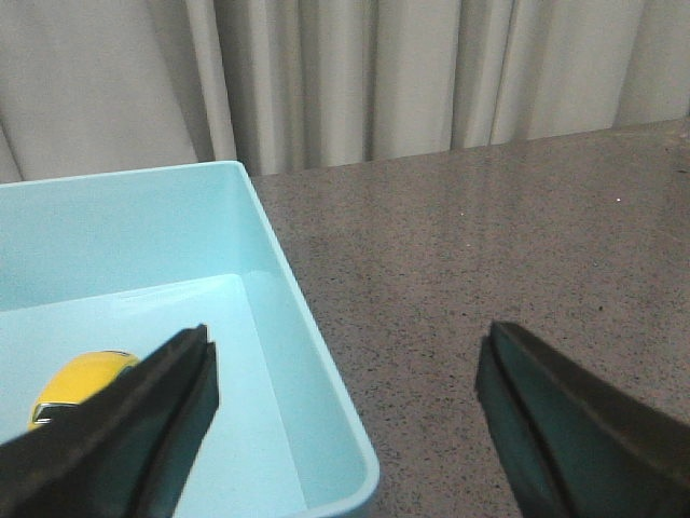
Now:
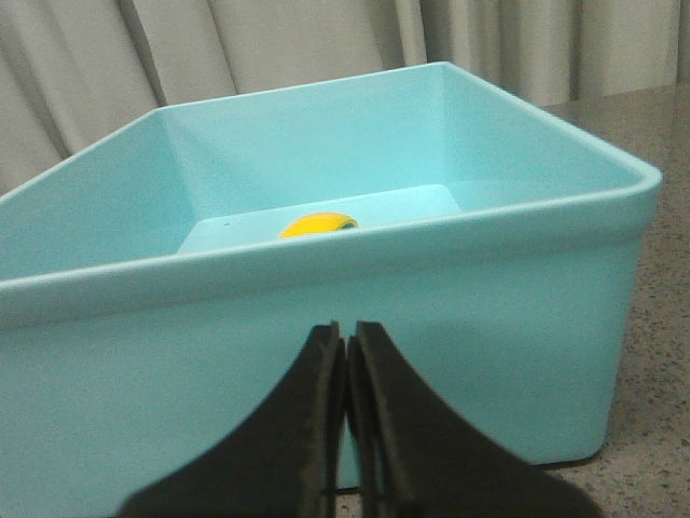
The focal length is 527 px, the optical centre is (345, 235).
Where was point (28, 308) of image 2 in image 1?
out of view
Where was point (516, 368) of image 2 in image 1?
out of view
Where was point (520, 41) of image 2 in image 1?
[320, 102]
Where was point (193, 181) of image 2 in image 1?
out of view
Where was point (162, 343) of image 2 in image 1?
out of view
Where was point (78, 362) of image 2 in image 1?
out of view
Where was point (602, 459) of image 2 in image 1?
out of view
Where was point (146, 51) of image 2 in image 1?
out of view
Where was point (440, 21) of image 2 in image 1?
[243, 75]
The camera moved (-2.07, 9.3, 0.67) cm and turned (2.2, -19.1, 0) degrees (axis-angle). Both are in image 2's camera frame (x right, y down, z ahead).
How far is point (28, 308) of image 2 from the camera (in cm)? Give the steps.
Same point in image 1: out of view, so can't triangulate
Depth by eye ≈ 14.5 cm
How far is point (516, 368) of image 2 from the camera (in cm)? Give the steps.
Same point in image 1: out of view, so can't triangulate
Depth by eye ≈ 15.9 cm
